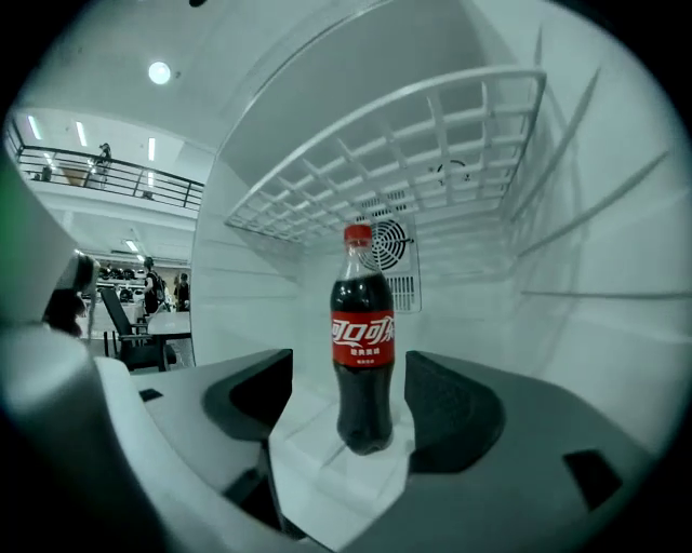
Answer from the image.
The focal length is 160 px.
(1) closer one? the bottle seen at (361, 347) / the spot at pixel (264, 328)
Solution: the bottle seen at (361, 347)
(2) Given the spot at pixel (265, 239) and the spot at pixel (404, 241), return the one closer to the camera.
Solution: the spot at pixel (404, 241)
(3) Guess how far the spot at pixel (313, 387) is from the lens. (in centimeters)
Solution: about 29.6 cm
